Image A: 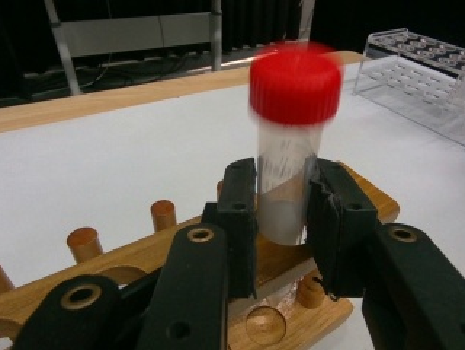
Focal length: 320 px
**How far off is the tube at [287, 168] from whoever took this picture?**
7.7 centimetres.

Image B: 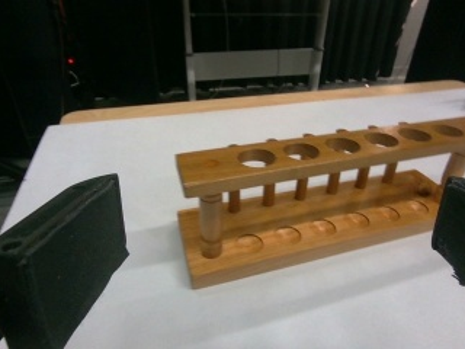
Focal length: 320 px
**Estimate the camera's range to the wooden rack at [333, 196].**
27.2 centimetres.

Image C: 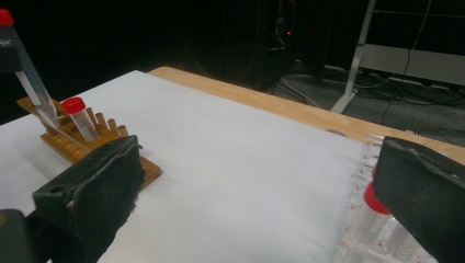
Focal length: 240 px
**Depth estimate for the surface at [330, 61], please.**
210.6 centimetres.

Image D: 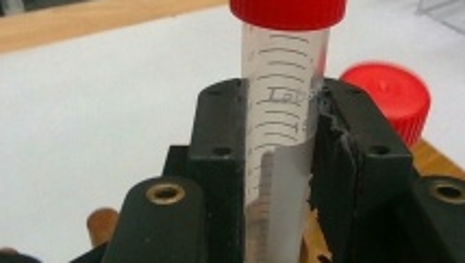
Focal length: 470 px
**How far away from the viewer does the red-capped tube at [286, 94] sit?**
8.1 centimetres.

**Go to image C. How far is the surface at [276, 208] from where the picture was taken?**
29.1 centimetres.

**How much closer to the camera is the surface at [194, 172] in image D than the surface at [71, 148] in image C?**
30.3 centimetres.

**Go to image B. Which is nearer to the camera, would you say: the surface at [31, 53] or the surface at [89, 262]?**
The surface at [89, 262].

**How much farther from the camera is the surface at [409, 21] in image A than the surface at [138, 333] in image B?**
81.5 centimetres.

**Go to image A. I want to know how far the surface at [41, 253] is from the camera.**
20.1 centimetres.

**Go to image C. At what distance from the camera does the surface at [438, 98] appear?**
161.9 centimetres.

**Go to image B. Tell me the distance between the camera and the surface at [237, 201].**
25.2 centimetres.

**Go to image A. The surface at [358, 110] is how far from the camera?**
36.6 centimetres.

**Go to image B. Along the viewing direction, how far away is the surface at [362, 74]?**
248.2 centimetres.

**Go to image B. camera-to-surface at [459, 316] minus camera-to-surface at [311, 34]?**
-203.4 centimetres.

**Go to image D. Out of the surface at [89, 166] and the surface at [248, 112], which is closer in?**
The surface at [248, 112].

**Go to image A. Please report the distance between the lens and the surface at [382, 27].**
109.8 centimetres.

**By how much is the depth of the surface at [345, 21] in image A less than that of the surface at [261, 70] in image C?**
44.0 centimetres.

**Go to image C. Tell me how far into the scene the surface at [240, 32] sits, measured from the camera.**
149.1 centimetres.

